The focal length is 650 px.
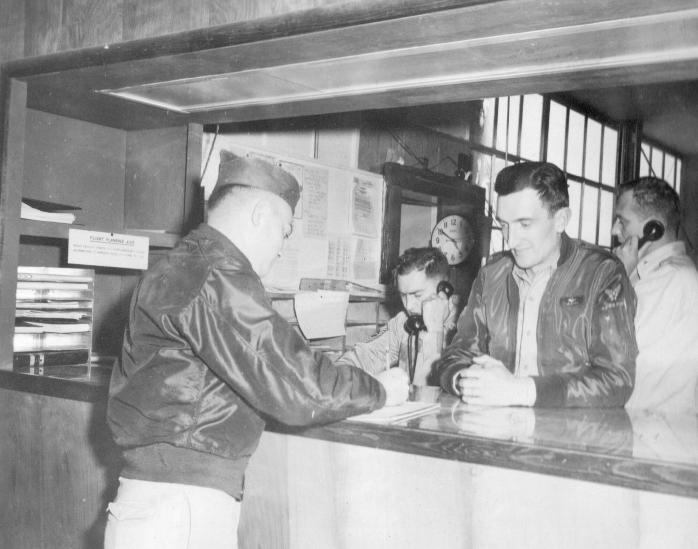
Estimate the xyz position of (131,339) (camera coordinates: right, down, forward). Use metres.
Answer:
(-0.55, 0.16, 1.62)

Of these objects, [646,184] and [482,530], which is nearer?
[482,530]

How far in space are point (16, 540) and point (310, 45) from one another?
207 cm

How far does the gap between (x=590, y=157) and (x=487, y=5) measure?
7751mm

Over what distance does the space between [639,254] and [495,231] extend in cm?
377

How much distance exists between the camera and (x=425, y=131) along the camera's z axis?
5.96 meters

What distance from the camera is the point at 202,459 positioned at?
157 centimetres

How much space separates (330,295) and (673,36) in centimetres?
283

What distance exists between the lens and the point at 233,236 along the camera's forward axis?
5.37 feet

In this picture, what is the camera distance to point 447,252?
6.22 meters

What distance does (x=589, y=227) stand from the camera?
8.53 m

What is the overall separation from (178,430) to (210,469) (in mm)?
131

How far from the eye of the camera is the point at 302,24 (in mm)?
1608

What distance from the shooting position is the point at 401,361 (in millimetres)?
3719

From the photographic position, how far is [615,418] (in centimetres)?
185

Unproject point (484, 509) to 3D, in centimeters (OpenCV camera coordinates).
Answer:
(32, 56, 153)

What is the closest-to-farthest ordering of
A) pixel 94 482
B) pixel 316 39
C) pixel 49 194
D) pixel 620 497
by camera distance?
pixel 620 497, pixel 316 39, pixel 94 482, pixel 49 194

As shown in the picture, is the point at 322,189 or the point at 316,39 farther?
the point at 322,189

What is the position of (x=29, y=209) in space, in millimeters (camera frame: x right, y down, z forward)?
(-1159, -235, 2344)

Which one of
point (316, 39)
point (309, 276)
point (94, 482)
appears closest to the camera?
point (316, 39)

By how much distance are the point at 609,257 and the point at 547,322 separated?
0.32 metres

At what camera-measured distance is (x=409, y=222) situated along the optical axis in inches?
237

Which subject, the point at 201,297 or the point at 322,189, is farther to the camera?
the point at 322,189
